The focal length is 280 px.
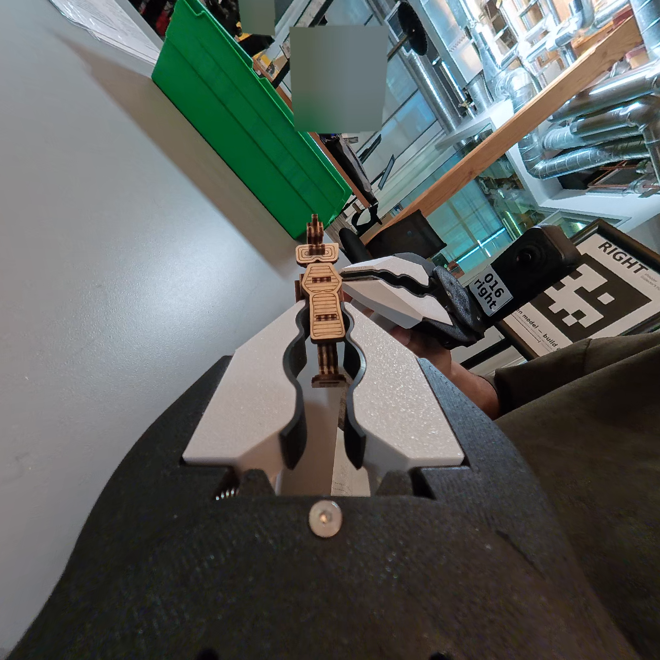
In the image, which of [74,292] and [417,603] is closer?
[417,603]

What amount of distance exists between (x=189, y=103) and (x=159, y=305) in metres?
0.350

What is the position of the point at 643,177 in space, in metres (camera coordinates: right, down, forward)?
(2.784, -1.350, 2.458)

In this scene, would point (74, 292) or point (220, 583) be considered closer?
point (220, 583)

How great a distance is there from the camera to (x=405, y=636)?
0.125 feet

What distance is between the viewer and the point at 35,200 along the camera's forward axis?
0.140 m

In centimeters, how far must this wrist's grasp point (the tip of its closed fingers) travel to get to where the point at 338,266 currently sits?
41.6

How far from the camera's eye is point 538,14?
3.088 meters

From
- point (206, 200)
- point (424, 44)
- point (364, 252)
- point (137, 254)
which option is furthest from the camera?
point (424, 44)

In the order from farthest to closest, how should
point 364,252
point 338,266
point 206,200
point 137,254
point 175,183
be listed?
point 364,252 > point 338,266 > point 206,200 > point 175,183 > point 137,254

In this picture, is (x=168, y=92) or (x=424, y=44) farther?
(x=424, y=44)

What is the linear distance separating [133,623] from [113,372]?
108 mm

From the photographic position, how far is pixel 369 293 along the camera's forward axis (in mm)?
182

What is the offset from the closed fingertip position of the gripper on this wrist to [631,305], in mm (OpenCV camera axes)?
(606, -35, 403)

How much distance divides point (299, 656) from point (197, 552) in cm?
2.1

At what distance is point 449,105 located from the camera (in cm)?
473.4

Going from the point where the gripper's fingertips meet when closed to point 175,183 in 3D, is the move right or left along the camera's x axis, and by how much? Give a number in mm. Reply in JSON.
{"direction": "left", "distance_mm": 141}

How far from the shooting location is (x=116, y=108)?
0.248m

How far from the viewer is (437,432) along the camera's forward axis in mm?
70

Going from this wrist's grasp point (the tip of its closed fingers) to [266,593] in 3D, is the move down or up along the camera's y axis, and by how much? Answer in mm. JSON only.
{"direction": "down", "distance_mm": 54}

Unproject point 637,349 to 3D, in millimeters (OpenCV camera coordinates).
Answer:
(337, 21, 303)

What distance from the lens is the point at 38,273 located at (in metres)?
0.121

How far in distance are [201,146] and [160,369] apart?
13.36 inches

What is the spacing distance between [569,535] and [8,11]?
0.576 metres

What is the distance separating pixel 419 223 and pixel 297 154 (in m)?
2.267

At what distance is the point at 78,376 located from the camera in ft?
0.362

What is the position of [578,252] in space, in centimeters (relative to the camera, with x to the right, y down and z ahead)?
(18.6, -5.8, 20.8)
